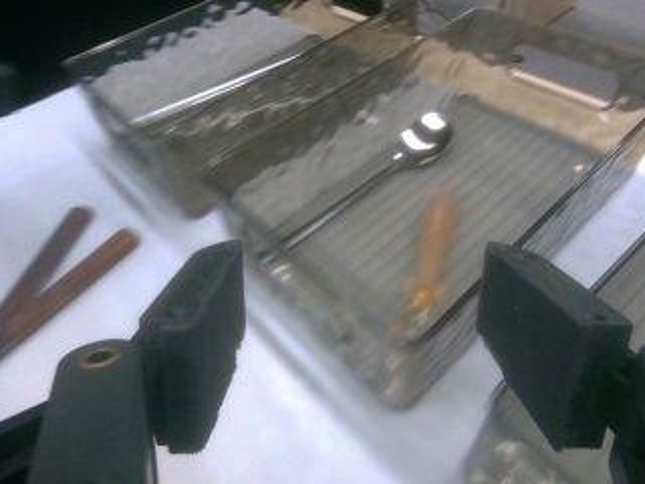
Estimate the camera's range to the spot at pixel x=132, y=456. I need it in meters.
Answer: 0.048 meters.
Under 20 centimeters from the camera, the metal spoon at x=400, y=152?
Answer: No.
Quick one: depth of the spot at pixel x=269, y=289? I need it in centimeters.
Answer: 27.3 centimeters.
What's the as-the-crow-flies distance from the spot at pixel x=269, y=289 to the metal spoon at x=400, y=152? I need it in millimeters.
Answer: 155 millimeters.
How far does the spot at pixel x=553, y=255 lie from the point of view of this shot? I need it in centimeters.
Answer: 26.9 centimeters.
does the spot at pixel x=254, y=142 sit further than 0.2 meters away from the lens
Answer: Yes.
